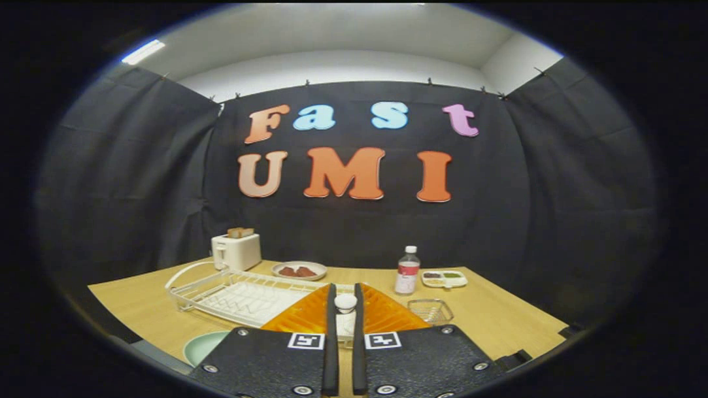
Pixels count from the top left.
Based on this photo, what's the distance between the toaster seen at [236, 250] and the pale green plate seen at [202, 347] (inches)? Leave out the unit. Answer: 18.4
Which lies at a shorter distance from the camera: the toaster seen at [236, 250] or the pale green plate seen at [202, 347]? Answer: pale green plate
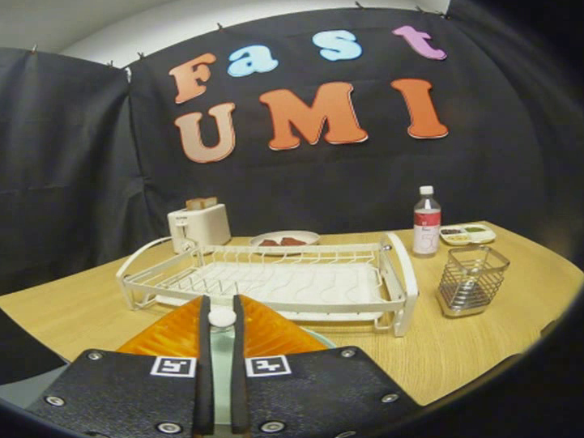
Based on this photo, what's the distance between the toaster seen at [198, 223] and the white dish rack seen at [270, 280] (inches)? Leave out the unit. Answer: 12.1
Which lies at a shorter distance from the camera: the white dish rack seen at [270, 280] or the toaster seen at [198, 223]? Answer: white dish rack
